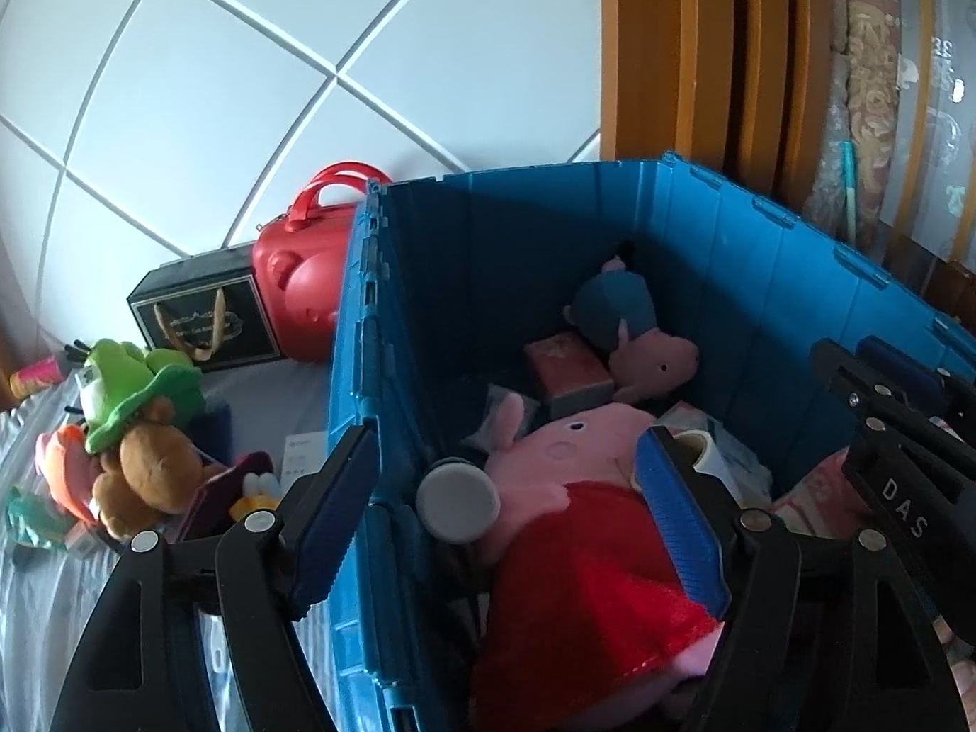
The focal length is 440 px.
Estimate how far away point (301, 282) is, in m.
0.56
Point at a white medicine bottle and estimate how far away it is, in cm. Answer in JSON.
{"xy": [457, 502], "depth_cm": 16.0}
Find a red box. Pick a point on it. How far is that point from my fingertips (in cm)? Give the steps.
Where the fingertips would meet: at (509, 428), depth ≈ 13.1 cm
Red box: at (564, 373), depth ≈ 56.9 cm
Forward = object depth − fingertip depth = 56.9 − 13.1 = 43.8 cm
Right of the fingertips ≈ 7.2 cm
Down from the fingertips ≈ 4.2 cm
Distance = √(forward² + right² + down²) = √(43.8² + 7.2² + 4.2²) = 44.6 cm
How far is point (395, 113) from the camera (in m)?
0.65
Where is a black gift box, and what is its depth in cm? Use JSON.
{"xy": [206, 317], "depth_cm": 60.0}
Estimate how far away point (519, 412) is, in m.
0.24
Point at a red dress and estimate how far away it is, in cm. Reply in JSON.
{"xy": [574, 553], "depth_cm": 13.6}
